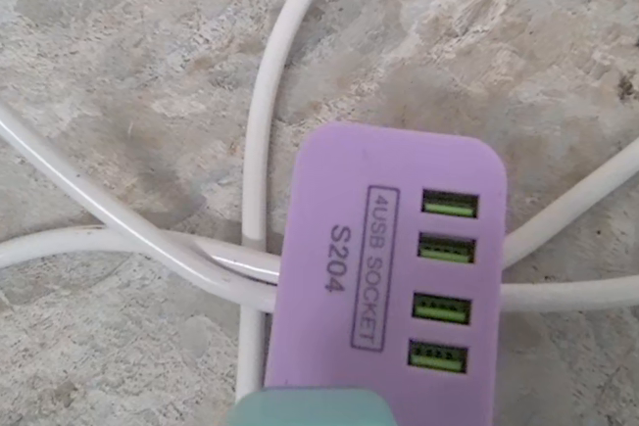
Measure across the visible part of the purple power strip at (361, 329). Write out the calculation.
Real size ≈ 4.8 cm
Endpoints: (274, 322), (497, 341)
Size in the image = √((497 − 274)² + (341 − 322)²) = 224 px
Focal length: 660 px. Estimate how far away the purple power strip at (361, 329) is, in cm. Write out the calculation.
Distance = focal length × real size / size in the image = 660 × 4.8 / 224 = 14.1 cm
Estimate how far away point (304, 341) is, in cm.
14.4
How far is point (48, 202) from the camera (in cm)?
20.6
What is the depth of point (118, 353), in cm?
18.9
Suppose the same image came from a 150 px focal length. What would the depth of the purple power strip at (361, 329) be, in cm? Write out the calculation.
Distance = focal length × real size / size in the image = 150 × 4.8 / 224 = 3.2 cm
